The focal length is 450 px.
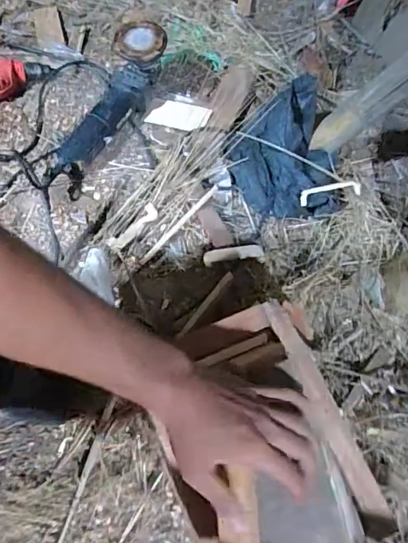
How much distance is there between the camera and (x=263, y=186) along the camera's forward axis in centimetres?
75.3

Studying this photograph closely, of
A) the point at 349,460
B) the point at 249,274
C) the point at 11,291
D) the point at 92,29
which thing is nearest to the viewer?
the point at 11,291

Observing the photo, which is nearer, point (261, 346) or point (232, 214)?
point (261, 346)

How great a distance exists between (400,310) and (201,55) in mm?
600

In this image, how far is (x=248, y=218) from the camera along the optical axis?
2.493ft

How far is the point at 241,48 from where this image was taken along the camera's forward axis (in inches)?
32.43

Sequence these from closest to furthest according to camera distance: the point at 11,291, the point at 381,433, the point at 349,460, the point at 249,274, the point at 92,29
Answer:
the point at 11,291 < the point at 349,460 < the point at 381,433 < the point at 249,274 < the point at 92,29

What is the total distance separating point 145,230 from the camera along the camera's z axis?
0.73m

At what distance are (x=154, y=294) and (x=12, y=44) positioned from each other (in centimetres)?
59.9

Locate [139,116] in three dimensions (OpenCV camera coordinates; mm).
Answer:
(-120, -288, 810)

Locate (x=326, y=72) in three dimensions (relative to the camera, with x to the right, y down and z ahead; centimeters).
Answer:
(24.8, -40.4, 87.4)

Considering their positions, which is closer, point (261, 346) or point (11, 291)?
point (11, 291)

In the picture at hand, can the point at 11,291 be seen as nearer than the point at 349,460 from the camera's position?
Yes

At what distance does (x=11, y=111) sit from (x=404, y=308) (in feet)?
2.46

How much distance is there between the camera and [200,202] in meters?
0.74

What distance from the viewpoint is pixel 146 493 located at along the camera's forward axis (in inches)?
24.32

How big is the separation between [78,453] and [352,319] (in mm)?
438

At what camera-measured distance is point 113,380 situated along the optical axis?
341 mm

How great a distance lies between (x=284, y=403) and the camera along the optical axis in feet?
1.37

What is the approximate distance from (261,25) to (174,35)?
19.5 centimetres

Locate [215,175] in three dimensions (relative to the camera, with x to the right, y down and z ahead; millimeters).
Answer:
(20, -169, 770)

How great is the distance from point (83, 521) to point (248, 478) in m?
0.31

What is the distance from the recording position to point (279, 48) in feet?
2.91
